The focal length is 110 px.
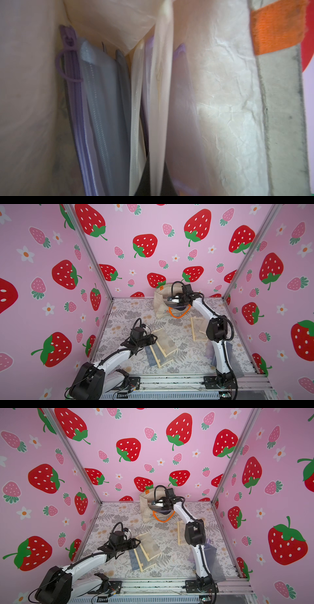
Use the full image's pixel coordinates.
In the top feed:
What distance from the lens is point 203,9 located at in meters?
0.105

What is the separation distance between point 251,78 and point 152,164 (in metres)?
0.136

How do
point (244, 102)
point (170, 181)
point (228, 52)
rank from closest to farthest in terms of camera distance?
point (170, 181) → point (228, 52) → point (244, 102)

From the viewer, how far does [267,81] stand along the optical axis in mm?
118

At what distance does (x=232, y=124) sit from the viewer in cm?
14.7

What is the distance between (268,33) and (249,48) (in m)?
0.016

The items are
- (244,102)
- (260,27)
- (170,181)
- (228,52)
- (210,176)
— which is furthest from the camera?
(210,176)

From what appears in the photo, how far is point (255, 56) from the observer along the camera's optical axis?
11.1cm

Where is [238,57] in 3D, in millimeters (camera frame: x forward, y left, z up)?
(117, -88, 38)

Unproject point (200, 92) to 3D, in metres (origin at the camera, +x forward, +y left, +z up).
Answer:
(0.168, -0.069, 0.005)

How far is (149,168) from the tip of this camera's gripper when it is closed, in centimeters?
2.2

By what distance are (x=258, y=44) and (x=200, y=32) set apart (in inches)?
2.19

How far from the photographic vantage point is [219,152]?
0.153m

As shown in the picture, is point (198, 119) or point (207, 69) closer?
point (207, 69)

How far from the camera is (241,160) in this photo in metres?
0.133

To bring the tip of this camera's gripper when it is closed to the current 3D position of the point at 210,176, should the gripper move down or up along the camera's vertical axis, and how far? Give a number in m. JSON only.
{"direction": "down", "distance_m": 0.059}

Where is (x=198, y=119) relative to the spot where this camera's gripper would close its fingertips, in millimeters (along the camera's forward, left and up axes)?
(90, -73, 13)

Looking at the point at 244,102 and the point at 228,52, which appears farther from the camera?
the point at 244,102

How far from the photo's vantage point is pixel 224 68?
13.0 cm

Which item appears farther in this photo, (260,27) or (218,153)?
(218,153)

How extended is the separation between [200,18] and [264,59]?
0.074m

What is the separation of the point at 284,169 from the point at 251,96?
76mm

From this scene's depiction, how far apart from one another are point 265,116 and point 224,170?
0.080 metres

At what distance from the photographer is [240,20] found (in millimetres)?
98

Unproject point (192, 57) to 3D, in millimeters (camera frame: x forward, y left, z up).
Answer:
(143, -48, 47)

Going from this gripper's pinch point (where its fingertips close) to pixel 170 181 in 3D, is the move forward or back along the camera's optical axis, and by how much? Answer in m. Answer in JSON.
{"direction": "back", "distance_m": 0.031}

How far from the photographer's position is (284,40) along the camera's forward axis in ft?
0.314
